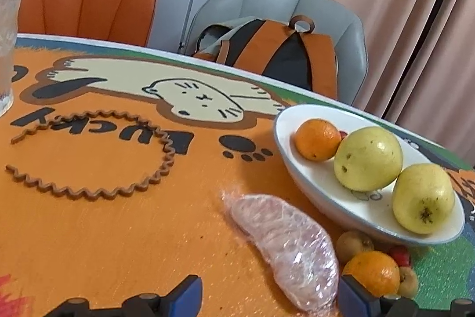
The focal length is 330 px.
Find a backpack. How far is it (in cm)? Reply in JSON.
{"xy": [266, 48], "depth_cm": 69.8}
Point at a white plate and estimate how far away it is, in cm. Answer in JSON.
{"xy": [324, 197], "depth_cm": 22.4}
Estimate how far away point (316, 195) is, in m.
0.235
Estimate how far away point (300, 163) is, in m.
0.299
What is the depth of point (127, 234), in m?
0.192
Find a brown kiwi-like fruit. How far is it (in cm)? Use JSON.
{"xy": [351, 242], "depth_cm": 22.1}
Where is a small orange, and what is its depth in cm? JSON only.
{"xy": [317, 137], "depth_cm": 29.5}
